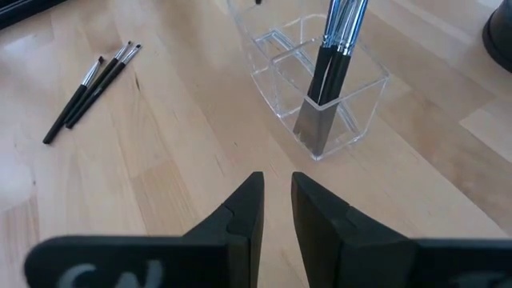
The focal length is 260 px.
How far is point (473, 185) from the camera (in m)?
0.196
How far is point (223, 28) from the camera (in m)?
0.341
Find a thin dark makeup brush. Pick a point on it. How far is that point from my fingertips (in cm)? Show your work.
Where the fingertips would meet: pixel (280, 187), depth ~ 10.9 cm
Thin dark makeup brush: pixel (58, 125), depth ~ 29.7 cm
Ahead = object depth - fingertip depth = 29.7 - 10.9 = 18.8 cm
Right of the fingertips ~ -23.9 cm
Down from the fingertips ~ -4.0 cm
Distance = sqrt(ahead**2 + right**2 + down**2) = sqrt(18.8**2 + (-23.9)**2 + (-4.0)**2) = 30.7 cm
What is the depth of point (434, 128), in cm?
22.4
